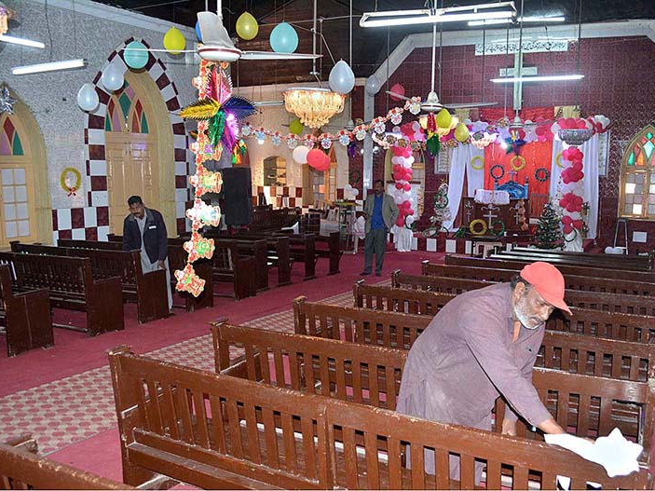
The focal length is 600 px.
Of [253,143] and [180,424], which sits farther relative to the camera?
[253,143]

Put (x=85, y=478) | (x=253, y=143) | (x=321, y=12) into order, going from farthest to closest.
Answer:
(x=253, y=143), (x=321, y=12), (x=85, y=478)

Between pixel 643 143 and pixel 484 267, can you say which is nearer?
pixel 484 267

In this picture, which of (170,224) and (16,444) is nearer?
(16,444)

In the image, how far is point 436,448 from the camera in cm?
218

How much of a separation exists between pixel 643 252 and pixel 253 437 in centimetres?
1340

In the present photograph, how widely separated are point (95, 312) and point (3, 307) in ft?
3.03

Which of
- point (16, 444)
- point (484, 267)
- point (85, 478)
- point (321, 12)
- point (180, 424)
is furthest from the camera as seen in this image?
point (321, 12)

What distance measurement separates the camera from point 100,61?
35.2 ft

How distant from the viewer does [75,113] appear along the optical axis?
34.3ft

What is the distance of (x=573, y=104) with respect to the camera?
13.8 meters

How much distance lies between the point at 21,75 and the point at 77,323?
15.2 feet

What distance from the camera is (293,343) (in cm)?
338

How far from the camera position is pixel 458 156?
14.5 meters

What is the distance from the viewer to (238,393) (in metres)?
2.62

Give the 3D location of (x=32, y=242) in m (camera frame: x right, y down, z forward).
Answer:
(-5.04, -0.05, 10.30)

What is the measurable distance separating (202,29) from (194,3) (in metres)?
10.2

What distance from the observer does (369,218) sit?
10.4 metres

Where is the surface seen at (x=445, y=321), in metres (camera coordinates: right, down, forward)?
(0.51, 0.33, 2.55)

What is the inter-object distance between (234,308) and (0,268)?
2959mm

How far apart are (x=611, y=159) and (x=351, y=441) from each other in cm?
1338

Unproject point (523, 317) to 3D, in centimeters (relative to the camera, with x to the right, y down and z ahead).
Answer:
(81, 30, 245)

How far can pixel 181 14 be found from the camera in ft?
41.7
